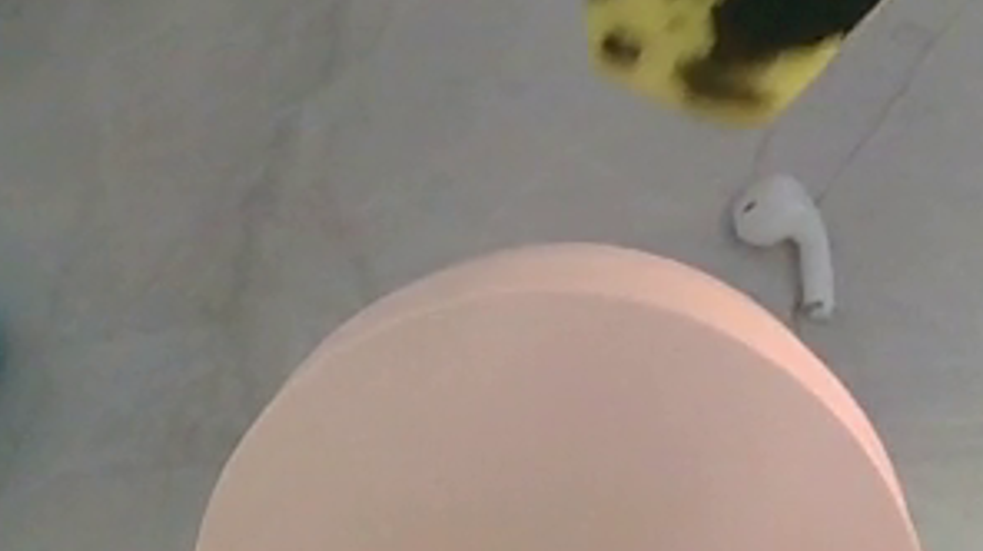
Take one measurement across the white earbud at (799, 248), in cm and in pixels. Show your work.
True size ≈ 3.0 cm
Edge pixels: (748, 186), (835, 290)
Apparent size = √((835 − 748)² + (290 − 186)²) = 136 px
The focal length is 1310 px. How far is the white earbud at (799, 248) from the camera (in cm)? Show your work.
Distance from the camera = focal length × true size ÷ apparent size = 1310 × 3.0 ÷ 136 = 28.9 cm
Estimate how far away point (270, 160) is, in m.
0.303
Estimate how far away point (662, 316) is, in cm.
6.5
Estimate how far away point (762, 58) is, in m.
0.095
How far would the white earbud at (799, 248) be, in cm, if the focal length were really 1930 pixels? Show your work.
Distance from the camera = focal length × true size ÷ apparent size = 1930 × 3.0 ÷ 136 = 42.6 cm
